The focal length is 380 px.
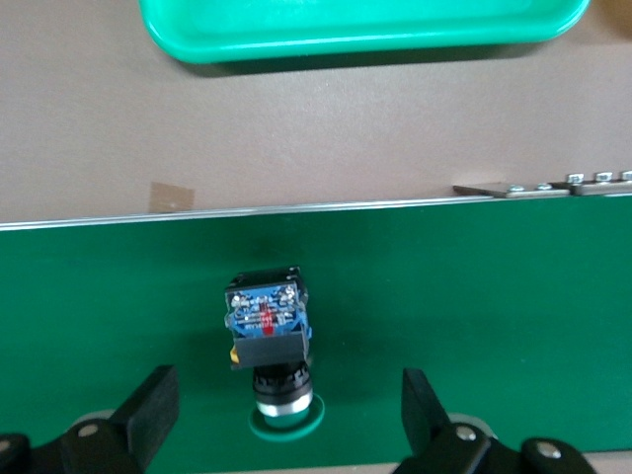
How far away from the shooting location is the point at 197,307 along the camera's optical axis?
0.20 m

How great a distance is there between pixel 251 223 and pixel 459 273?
0.355 feet

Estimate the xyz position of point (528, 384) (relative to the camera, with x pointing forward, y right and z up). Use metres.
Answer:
(0.208, 0.116, -0.080)

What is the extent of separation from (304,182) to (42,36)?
0.606 feet

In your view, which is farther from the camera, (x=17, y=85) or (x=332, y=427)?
(x=17, y=85)

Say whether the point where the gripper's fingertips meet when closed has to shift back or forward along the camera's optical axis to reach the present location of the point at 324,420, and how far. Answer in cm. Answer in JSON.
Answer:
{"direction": "forward", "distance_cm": 4.6}

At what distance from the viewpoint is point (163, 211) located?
0.26m

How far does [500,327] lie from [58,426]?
0.25 metres

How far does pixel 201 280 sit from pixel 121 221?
49mm

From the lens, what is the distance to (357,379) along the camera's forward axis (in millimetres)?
206

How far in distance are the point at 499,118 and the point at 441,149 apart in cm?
4.2

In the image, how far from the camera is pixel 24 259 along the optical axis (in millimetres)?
191

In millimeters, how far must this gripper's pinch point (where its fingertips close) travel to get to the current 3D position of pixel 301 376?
11

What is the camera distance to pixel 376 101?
0.24m

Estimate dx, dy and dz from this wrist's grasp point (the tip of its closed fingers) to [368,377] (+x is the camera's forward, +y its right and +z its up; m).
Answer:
(0.042, 0.038, -0.015)

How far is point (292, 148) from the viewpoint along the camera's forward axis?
250mm

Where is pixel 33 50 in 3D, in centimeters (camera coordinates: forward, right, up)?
(23.6, -17.8, 11.7)

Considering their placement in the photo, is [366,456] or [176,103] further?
[176,103]

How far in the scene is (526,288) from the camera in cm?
19.7

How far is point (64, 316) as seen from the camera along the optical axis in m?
0.20

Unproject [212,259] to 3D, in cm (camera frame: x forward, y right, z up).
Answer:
(19.2, -5.3, -1.0)

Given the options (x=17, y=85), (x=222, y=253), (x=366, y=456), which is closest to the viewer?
(x=222, y=253)

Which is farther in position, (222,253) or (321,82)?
(321,82)

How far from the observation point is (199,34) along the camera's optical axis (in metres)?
0.23

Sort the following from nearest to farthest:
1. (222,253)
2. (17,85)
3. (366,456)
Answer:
(222,253), (366,456), (17,85)

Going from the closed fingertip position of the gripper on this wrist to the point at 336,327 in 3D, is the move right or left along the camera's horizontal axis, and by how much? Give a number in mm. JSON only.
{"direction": "right", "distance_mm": 20}

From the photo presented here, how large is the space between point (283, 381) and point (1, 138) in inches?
9.73
